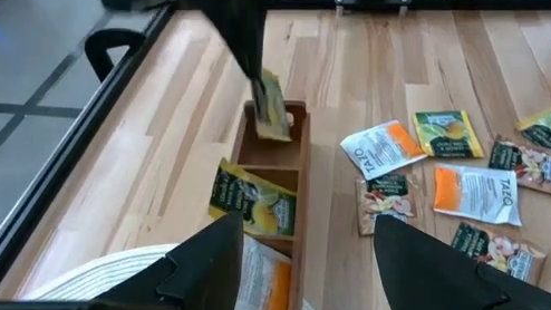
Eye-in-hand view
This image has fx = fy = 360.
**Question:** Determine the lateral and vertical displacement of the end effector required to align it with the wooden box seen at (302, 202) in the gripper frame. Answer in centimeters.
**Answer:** right 1 cm and down 9 cm

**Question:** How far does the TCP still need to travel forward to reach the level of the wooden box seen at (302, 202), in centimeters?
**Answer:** 22 cm

